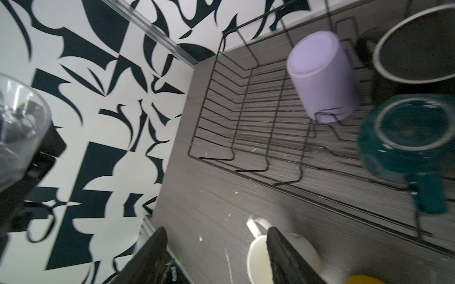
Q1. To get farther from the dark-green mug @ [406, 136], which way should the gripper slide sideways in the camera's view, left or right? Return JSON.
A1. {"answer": "left"}

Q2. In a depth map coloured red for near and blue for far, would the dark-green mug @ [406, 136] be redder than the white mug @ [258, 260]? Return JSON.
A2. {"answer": "yes"}

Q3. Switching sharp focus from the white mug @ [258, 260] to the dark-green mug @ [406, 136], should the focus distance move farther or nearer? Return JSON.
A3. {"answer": "nearer"}

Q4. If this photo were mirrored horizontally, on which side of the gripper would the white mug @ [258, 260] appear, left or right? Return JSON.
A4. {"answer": "left"}

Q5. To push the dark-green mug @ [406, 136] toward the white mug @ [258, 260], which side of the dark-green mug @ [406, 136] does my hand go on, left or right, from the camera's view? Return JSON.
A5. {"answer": "right"}

